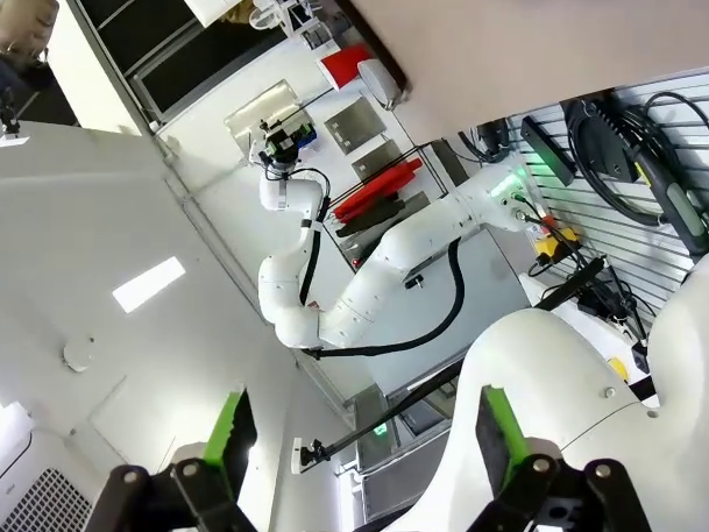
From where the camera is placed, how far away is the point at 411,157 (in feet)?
15.488

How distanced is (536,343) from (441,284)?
14.741ft

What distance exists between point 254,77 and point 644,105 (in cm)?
478.9

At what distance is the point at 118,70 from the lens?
13.084 ft

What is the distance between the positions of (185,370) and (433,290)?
291.0 cm

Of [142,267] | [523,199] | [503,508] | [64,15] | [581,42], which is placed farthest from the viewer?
[64,15]

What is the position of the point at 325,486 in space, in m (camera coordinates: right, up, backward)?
(-0.242, -1.809, -3.138)

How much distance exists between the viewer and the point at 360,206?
4758 millimetres

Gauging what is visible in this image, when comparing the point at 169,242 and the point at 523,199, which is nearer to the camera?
the point at 523,199

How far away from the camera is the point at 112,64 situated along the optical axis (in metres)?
3.912

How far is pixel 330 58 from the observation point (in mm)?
918

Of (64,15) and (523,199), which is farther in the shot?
(64,15)

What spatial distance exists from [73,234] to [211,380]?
57.46 inches

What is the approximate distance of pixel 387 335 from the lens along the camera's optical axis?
189.78 inches

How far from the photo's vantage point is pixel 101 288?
93.85 inches

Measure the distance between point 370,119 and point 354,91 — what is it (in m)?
0.388

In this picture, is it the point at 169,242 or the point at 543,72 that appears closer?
the point at 543,72

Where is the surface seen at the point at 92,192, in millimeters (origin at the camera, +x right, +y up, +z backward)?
(-2132, 613, -2940)

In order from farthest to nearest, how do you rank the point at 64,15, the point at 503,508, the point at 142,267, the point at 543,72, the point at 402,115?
the point at 64,15, the point at 142,267, the point at 402,115, the point at 543,72, the point at 503,508

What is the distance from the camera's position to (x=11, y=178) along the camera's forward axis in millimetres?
1980

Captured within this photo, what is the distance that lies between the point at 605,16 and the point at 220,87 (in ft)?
16.347

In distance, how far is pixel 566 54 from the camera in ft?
1.050

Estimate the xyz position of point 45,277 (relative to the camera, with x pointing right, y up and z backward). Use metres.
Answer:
(-1.742, -0.051, -1.930)
